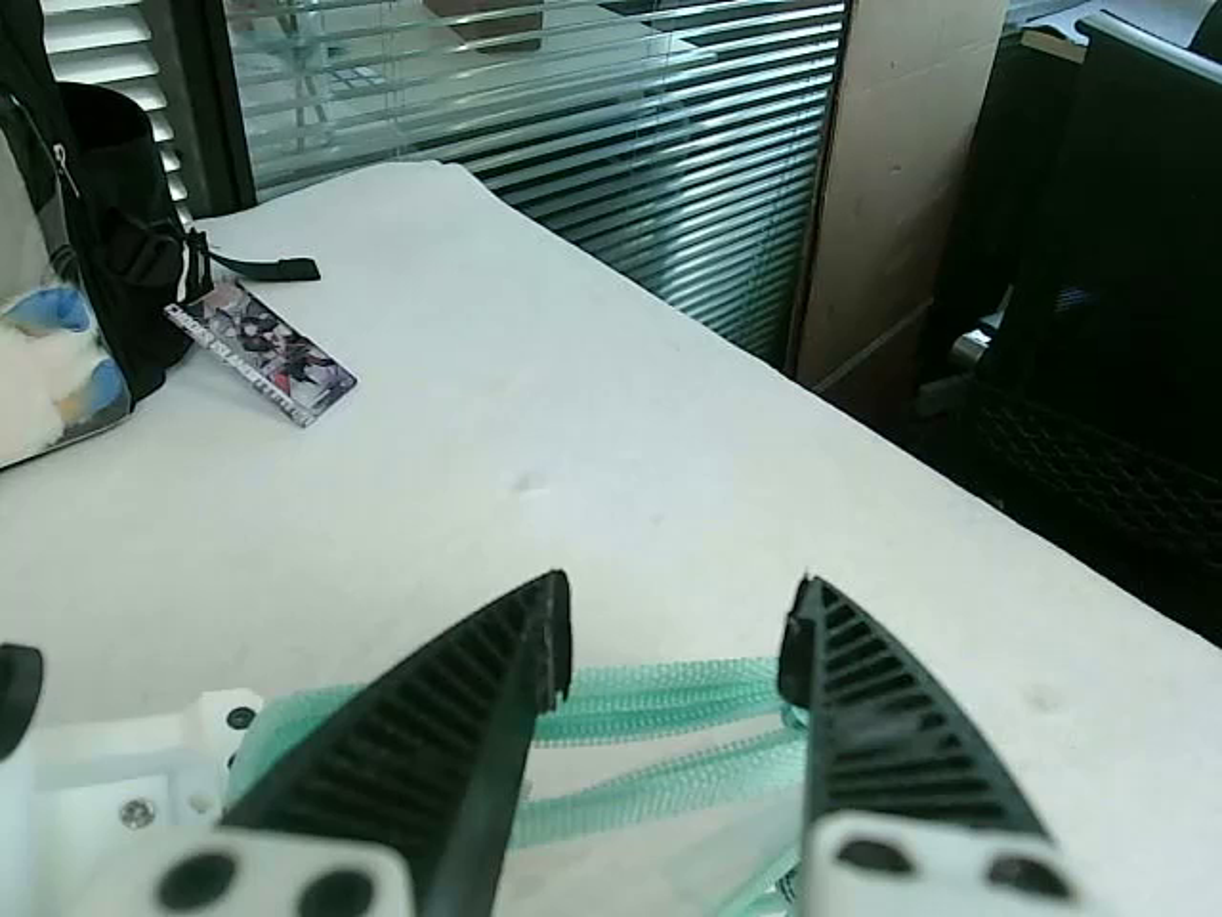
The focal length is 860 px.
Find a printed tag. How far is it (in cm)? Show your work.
Position in the image: (260, 346)
Edge pixels: (205, 299), (331, 405)
Size in the image = sqrt((331 - 205)**2 + (405 - 299)**2) = 165 px
Physical size ~ 9.1 cm
Distance = focal length * physical size / size in the image = 860 * 9.1 / 165 = 47.4 cm
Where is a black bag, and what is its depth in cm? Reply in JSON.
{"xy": [96, 211], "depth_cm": 41.6}
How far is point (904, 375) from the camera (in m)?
1.37
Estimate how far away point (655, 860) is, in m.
0.33
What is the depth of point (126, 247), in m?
0.43
